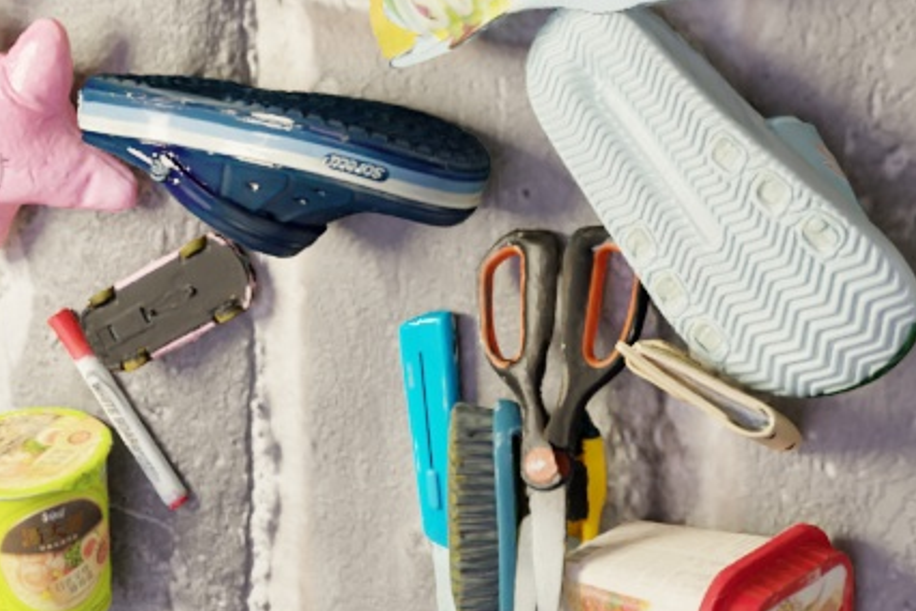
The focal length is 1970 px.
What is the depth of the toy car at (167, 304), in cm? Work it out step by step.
Opposite edges: (91, 350), (251, 260)
Real size ≈ 11.1 cm
Size in the image = sqrt((251 - 91)^2 + (350 - 260)^2) = 184 px
Depth = focal length * real size / size in the image = 1970 * 11.1 / 184 = 118.8 cm
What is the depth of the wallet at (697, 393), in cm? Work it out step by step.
Opposite edges: (625, 342), (795, 448)
Real size ≈ 9.8 cm
Size in the image = sqrt((795 - 625)^2 + (448 - 342)^2) = 200 px
Depth = focal length * real size / size in the image = 1970 * 9.8 / 200 = 96.5 cm
